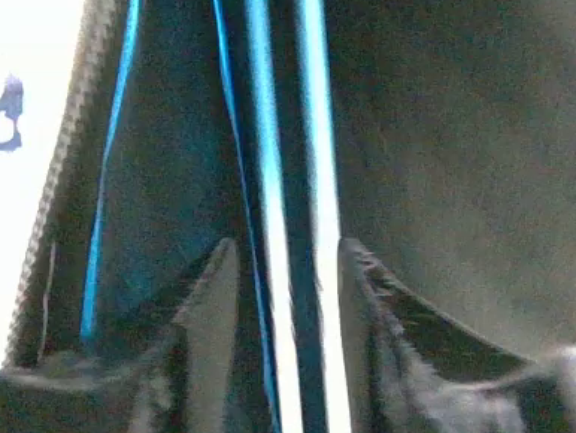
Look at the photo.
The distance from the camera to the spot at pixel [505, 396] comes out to 4.3 centimetres.
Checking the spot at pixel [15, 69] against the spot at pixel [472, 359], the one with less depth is the spot at pixel [472, 359].
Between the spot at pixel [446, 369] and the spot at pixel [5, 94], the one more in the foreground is the spot at pixel [446, 369].
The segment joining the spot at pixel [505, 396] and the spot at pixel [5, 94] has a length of 34.5 centimetres.
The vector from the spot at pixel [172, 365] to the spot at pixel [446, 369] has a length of 4.0 centimetres.
